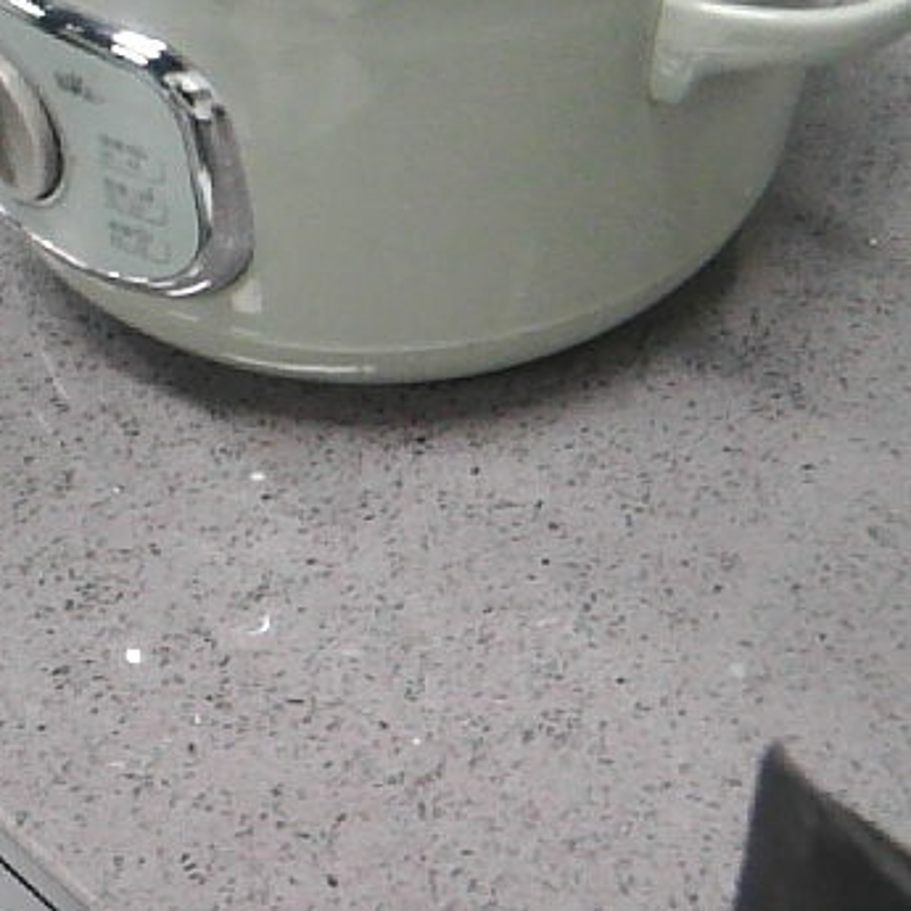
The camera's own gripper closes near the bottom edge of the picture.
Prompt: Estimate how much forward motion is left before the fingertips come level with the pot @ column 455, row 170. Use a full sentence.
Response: Depth-wise, along the approach, the pot @ column 455, row 170 lies in front of the fingers by 20.0 cm.

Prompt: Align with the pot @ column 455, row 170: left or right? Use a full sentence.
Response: Aligning the TCP with the pot @ column 455, row 170 requires a shift to the right.

